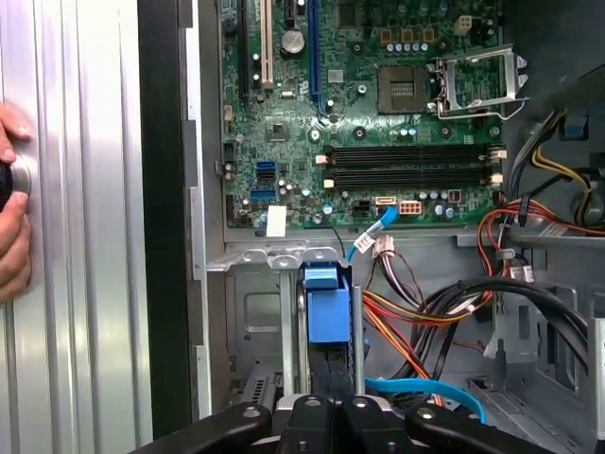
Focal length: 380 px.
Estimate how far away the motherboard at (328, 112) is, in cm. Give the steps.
Real span ≈ 22.6 cm
Edges: (222, 114), (486, 111)
Span in pixels = √((486 − 222)² + (114 − 111)²) = 264 px
Distance = focal length × real span ÷ span in pixels = 380 × 22.6 ÷ 264 = 32.5 cm
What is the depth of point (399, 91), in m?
0.324
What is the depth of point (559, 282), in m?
0.256
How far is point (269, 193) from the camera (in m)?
0.324
